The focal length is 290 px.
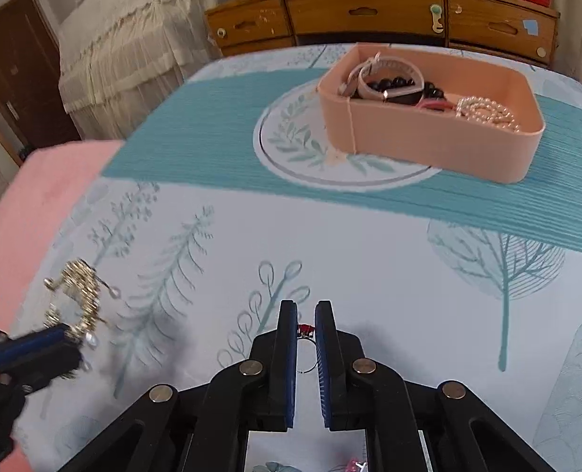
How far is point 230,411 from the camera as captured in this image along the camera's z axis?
61 millimetres

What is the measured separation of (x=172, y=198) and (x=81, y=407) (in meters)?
0.193

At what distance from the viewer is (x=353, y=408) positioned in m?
0.061

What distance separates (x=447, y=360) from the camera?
116mm

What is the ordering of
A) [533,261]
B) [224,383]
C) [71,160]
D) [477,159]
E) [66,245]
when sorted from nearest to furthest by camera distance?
[224,383]
[533,261]
[477,159]
[66,245]
[71,160]

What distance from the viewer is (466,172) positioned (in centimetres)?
17.6

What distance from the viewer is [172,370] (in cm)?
14.9

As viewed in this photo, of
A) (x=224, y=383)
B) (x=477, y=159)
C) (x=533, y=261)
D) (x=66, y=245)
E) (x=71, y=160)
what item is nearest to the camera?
(x=224, y=383)

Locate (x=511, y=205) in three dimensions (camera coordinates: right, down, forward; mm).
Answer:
(147, -21, 153)

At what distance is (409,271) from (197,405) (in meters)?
0.127

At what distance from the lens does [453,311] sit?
129mm

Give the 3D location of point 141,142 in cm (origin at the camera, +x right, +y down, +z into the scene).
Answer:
(-20.3, -12.7, 34.1)

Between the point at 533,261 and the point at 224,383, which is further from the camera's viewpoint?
the point at 533,261

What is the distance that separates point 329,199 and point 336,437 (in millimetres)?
145

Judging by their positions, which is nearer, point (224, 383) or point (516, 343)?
point (224, 383)

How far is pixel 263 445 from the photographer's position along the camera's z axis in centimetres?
11.4

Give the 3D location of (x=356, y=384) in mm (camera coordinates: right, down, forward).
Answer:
(17, 40, 69)

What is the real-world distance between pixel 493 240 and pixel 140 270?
24.5 centimetres

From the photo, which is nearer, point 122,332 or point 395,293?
point 395,293

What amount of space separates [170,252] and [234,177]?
0.080 m

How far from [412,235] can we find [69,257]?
321 mm

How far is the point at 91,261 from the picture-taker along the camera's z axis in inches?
8.95

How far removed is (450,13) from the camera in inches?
20.69
